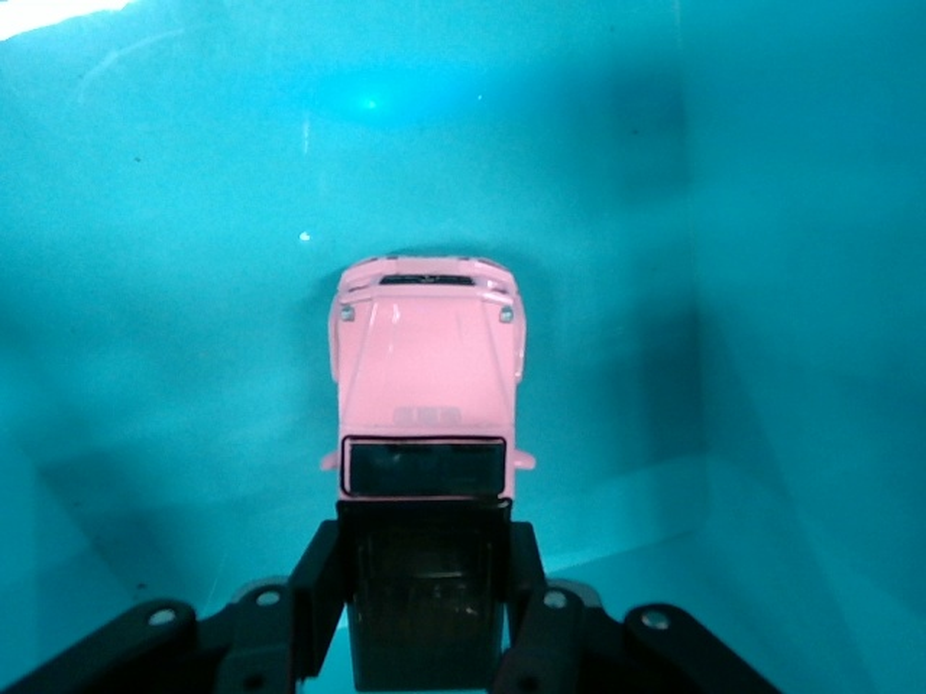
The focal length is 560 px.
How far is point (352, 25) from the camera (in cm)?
13.4
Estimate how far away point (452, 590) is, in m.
0.15
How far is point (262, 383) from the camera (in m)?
0.17
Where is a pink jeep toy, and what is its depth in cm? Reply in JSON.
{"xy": [426, 331], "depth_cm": 14.8}
